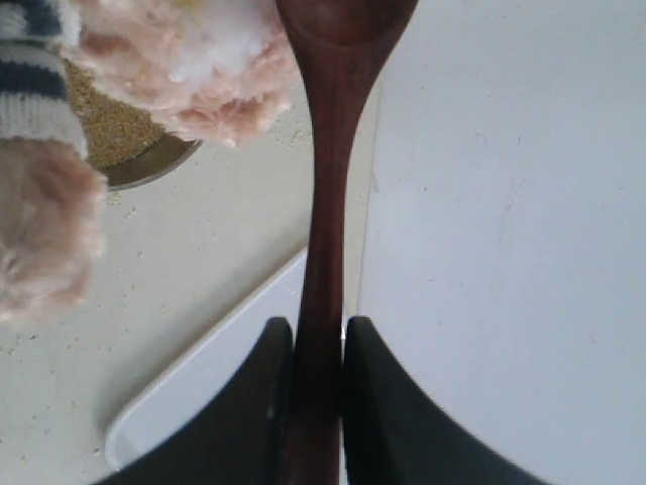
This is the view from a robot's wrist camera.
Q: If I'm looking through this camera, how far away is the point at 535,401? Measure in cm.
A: 46.8
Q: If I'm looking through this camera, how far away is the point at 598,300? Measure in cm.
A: 39.7
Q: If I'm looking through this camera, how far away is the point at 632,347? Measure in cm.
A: 38.7
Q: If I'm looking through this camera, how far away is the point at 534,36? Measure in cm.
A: 37.4
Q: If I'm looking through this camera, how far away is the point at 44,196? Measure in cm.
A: 11.6
